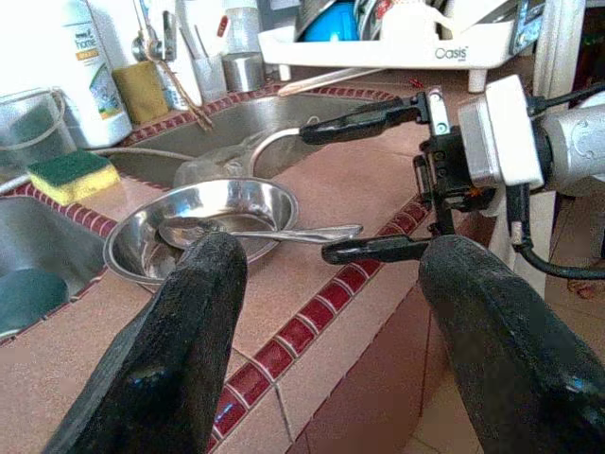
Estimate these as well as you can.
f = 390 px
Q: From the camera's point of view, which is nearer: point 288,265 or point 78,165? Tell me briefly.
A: Of point 288,265 and point 78,165, the camera is closer to point 288,265.
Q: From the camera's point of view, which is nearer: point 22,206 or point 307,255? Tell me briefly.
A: Of point 22,206 and point 307,255, the camera is closer to point 307,255.
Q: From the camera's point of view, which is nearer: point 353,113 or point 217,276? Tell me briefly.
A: Of point 353,113 and point 217,276, the camera is closer to point 217,276.
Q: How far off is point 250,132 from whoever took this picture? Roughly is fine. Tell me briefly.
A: Relative to the camera, point 250,132 sits at a depth of 79 cm.
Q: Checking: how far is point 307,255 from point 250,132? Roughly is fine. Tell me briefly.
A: The distance of point 307,255 from point 250,132 is about 56 cm.
